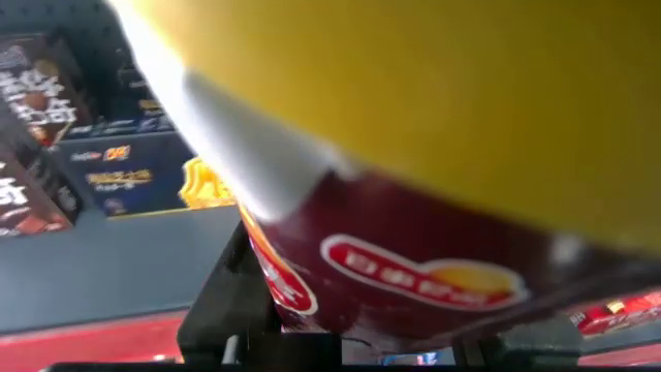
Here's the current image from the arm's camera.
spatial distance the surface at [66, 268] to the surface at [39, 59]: 20cm.
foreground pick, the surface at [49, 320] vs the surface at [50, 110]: The surface at [49, 320].
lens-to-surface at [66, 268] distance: 30cm.
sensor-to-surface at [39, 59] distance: 32cm.
